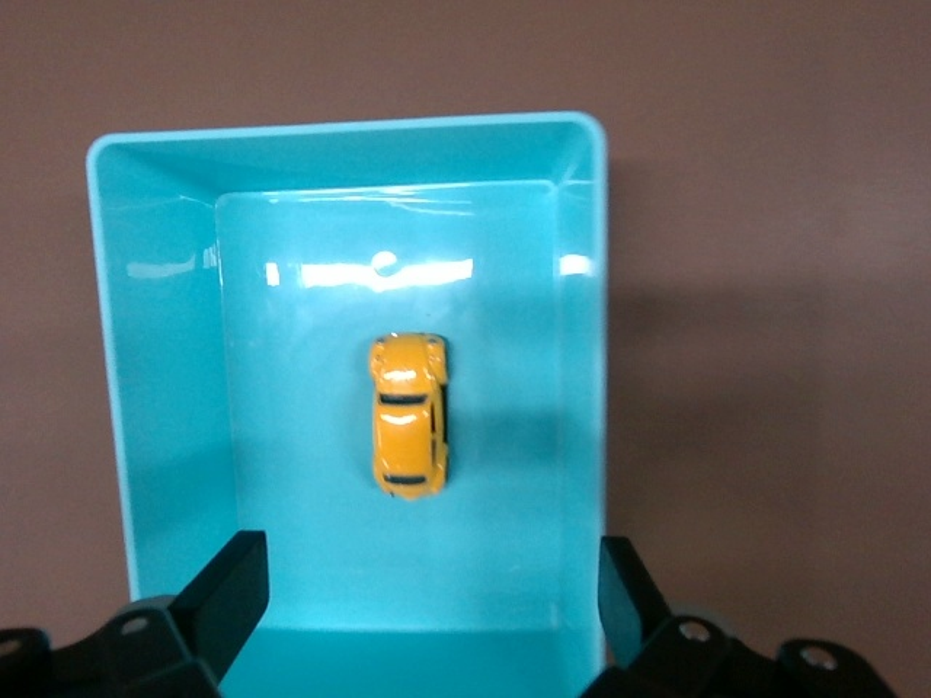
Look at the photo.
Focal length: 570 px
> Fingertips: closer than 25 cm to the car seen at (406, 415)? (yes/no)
yes
